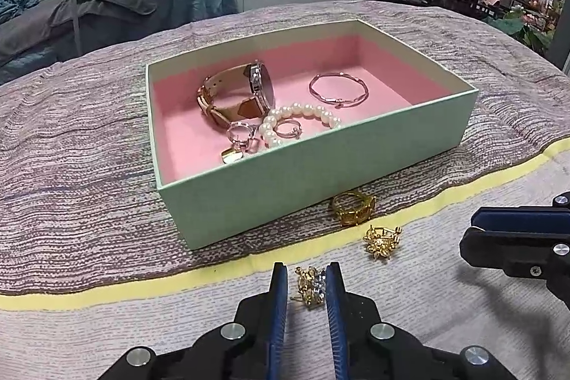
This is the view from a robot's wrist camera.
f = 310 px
The gold flower earring at pixel x=381, y=242: how wide? No need to be exact.
Answer:
Approximately 2 centimeters
Tell me the distance between the gold flower earring at pixel x=381, y=242 and the watch at pixel x=240, y=90. No need to be exact.
Answer:
Approximately 18 centimeters
Is it the watch or the mint box that's farther from the camera?
Answer:
The watch
Estimate the true distance between the gold crystal earring at pixel x=309, y=286 and the mint box at pixel x=305, y=174. No need to be exact.
Answer:
Approximately 5 centimeters
